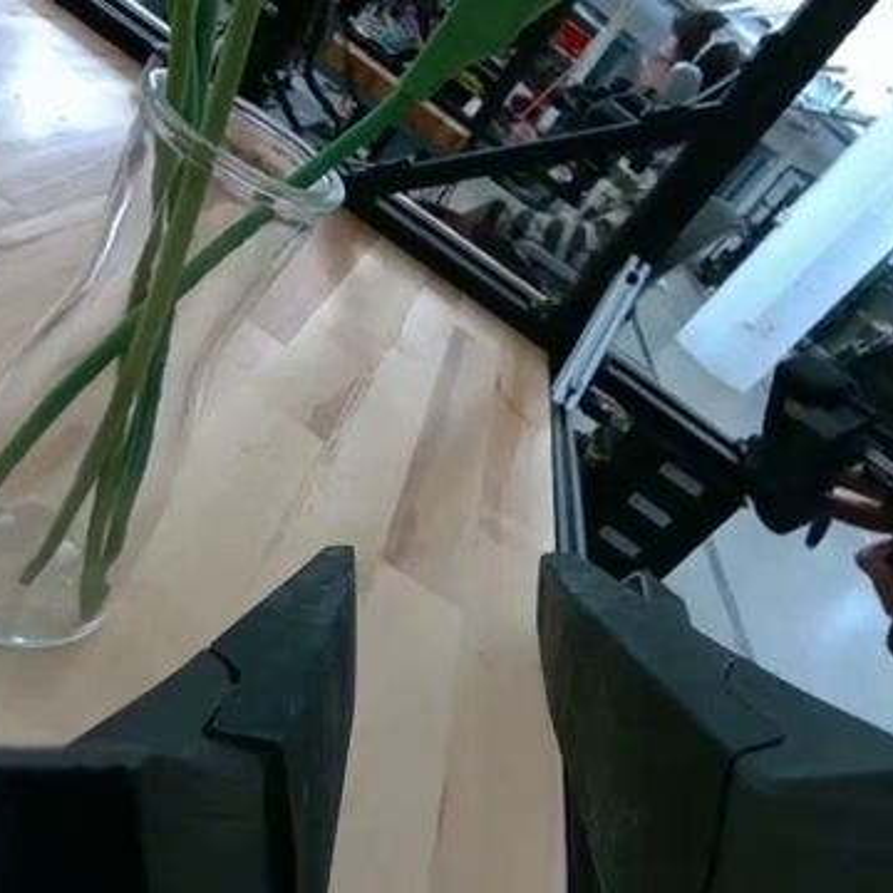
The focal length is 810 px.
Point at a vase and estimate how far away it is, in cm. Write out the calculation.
Position in the image: (40, 512)
Opposite edges: (32, 330), (195, 414)
Size in the image = √((195 − 32)² + (414 − 330)²) = 183 px
Physical size ≈ 4.3 cm
Distance from the camera = focal length × physical size ÷ size in the image = 810 × 4.3 ÷ 183 = 19.0 cm
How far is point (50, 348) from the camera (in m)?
0.183
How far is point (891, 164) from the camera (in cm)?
383.5
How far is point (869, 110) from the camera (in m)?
4.053
